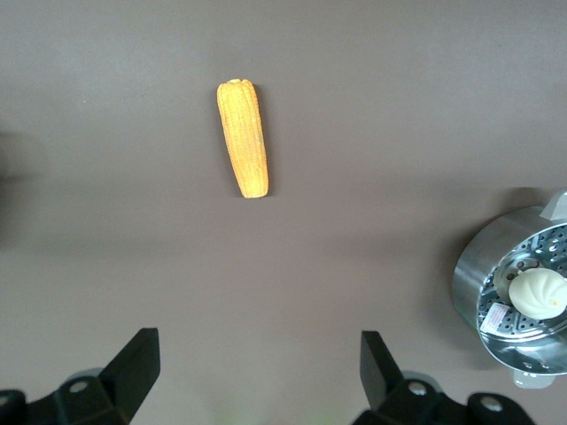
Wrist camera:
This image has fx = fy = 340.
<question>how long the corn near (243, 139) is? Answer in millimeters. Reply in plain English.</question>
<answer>The physical length of the corn near (243, 139) comes to roughly 155mm.</answer>
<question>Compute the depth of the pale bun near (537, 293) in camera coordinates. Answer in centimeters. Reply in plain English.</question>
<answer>From where the picture was taken, the pale bun near (537, 293) is about 50.4cm away.</answer>
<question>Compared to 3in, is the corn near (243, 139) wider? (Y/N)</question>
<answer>N.</answer>
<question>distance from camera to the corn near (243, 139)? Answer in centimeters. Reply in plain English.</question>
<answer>The corn near (243, 139) has a depth from the camera of 43.8cm.</answer>
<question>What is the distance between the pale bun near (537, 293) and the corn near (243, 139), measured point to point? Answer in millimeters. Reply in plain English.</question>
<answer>The pale bun near (537, 293) and the corn near (243, 139) are 483mm apart.</answer>
